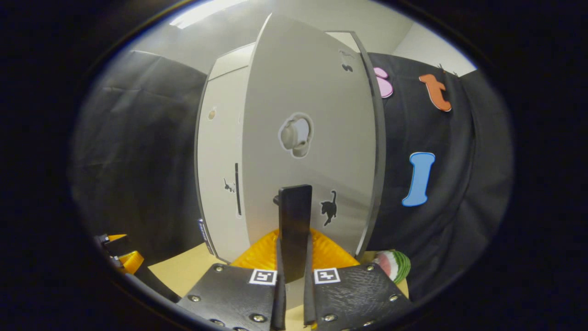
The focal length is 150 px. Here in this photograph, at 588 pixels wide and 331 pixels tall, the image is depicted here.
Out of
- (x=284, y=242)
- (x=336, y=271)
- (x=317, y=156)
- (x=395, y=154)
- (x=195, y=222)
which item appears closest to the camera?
(x=336, y=271)

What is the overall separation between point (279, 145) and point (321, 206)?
0.087 meters

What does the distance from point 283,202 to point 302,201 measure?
0.050 feet

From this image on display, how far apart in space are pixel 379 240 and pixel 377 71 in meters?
0.879

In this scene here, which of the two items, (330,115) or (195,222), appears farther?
(195,222)

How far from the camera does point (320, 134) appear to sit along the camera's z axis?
153 mm

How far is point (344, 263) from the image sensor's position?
7.3 cm

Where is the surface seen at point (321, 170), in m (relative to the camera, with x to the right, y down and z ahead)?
(0.028, 0.002, 0.153)

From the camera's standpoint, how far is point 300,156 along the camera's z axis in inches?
5.81

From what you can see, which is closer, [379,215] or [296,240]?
[296,240]

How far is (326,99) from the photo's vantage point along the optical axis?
0.495ft

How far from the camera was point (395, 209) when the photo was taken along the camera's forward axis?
1.628ft

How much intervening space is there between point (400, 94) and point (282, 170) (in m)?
0.647

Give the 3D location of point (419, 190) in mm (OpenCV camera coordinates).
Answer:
(515, 100, 444)

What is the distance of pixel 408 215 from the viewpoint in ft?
1.557

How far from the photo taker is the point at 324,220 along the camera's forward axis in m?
0.157

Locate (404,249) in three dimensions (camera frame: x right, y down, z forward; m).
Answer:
(0.577, 0.481, 0.495)

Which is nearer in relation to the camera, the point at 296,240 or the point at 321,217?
the point at 296,240

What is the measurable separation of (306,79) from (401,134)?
511 millimetres

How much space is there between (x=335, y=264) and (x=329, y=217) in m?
0.086

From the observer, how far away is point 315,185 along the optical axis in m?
0.150

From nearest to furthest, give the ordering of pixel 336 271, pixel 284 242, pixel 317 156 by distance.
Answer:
pixel 336 271 < pixel 284 242 < pixel 317 156

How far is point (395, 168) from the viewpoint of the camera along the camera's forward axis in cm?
48.2
